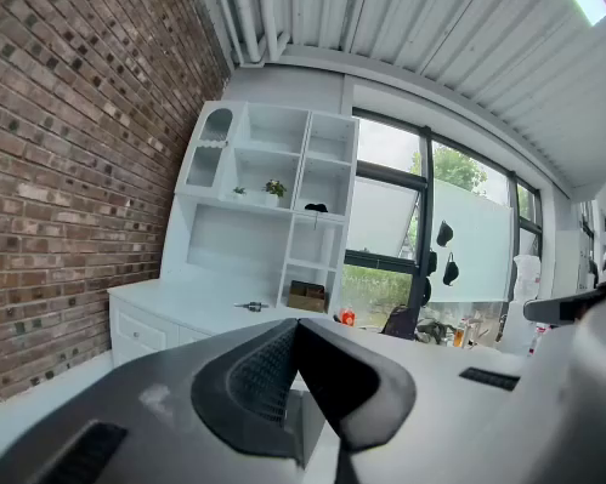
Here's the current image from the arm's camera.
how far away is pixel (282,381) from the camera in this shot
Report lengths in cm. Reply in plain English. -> Relative to the camera, pixel (282,381) sits at a depth of 9.0cm.
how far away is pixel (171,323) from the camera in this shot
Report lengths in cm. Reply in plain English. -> Relative to the camera, pixel (171,323) sits at a depth of 53.7cm.
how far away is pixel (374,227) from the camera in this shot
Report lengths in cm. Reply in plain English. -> Relative to the camera, pixel (374,227) sits at a depth of 165.5cm.
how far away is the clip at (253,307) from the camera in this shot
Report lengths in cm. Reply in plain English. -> Relative to the camera, the clip at (253,307) sits at a depth of 81.1cm.
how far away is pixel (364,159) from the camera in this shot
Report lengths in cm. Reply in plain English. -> Relative to the camera, pixel (364,159) sits at a depth of 163.9cm.
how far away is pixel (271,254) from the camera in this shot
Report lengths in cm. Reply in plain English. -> Relative to the camera, pixel (271,254) sits at a depth of 122.5cm.
